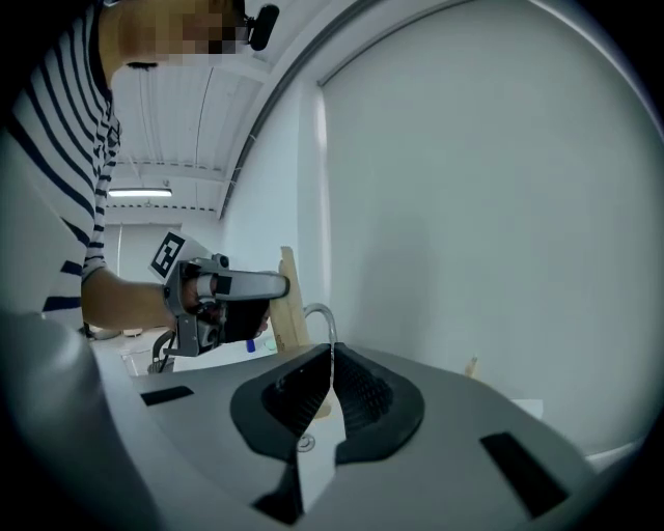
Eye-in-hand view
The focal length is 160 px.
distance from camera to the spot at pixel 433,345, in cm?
39.6 centimetres
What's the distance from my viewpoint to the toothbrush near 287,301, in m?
0.165 metres
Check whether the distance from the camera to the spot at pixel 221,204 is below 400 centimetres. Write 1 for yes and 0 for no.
1
